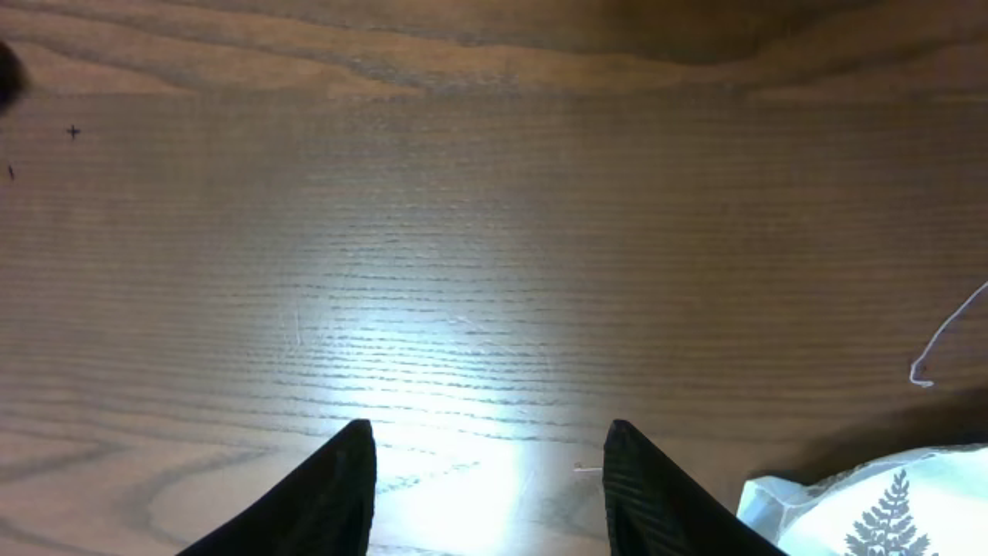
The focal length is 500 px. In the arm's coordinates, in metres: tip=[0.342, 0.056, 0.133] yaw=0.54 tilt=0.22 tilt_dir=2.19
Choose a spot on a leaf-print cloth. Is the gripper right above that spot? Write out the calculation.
Leaf-print cloth: at (903, 507)
Going straight down, the gripper lands at: (496, 286)
Error right in the image: about 0.193 m
Error up in the image: about -0.102 m
Image right, in the arm's axes = (cos(yaw), sin(yaw)) = (cos(0.54), sin(0.54)) = (0.858, 0.514)
Image up, in the arm's axes = (-sin(yaw), cos(yaw)) = (-0.514, 0.858)
Move = error right * image right + error up * image up = 0.193 * (0.858, 0.514) + (-0.102) * (-0.514, 0.858) = (0.218, 0.012) m
New position = tip + move = (0.342, 0.056) + (0.218, 0.012) = (0.560, 0.068) m
Distance to move = sqrt(0.218^2 + 0.012^2) = 0.218 m
Lined up (within 0.02 m)? 0.218 >= 0.02, so no
